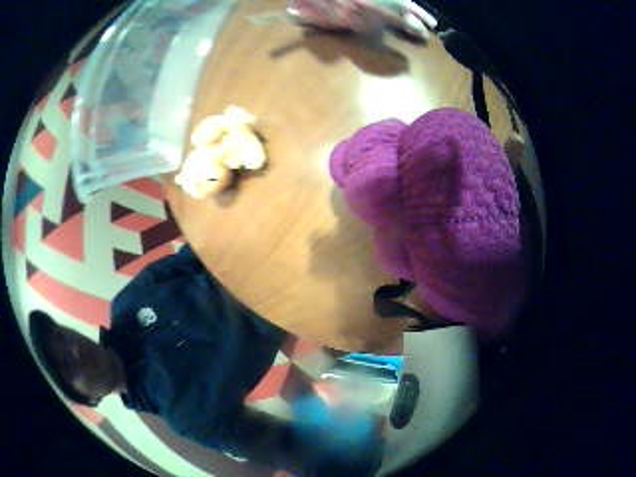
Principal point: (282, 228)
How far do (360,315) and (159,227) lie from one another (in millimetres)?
1729

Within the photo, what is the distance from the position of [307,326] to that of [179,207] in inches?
12.63

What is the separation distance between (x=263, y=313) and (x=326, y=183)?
0.216 m

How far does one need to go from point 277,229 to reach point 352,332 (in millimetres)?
152

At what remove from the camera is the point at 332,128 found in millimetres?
107

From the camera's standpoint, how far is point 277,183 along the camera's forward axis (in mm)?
149

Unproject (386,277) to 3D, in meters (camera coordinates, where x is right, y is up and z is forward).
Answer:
(0.092, -0.044, 0.116)

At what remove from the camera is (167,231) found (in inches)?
51.64

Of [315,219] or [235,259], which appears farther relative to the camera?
[235,259]

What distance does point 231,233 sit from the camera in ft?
0.687

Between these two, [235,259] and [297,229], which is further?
[235,259]

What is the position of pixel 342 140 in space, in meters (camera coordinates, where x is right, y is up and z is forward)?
(0.047, 0.068, 0.104)

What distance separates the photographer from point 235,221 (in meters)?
0.197

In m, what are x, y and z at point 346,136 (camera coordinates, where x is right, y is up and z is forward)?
(0.050, 0.072, 0.103)

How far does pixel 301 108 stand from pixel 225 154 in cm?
7.9

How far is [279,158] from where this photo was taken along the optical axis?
0.456 feet

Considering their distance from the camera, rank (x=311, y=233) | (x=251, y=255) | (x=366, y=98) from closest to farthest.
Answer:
(x=366, y=98)
(x=311, y=233)
(x=251, y=255)

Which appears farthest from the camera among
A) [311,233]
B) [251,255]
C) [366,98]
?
[251,255]

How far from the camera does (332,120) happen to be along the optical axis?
10.4 cm

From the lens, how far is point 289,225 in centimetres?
15.5

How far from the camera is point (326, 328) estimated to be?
16.8 centimetres

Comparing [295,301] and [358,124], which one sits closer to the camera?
[358,124]
